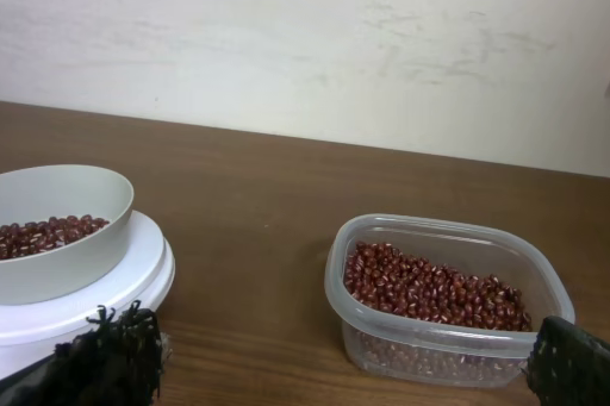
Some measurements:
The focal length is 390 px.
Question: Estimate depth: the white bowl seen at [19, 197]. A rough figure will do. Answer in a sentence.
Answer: From where the picture was taken, the white bowl is about 30 cm away.

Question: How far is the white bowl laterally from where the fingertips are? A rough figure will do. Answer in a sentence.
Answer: The side offset from the fingertips to the white bowl works out to 26 cm left.

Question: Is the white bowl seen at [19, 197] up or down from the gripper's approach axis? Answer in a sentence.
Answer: To aim directly at the white bowl seen at [19, 197], the end effector must shift, in its own frame, down.

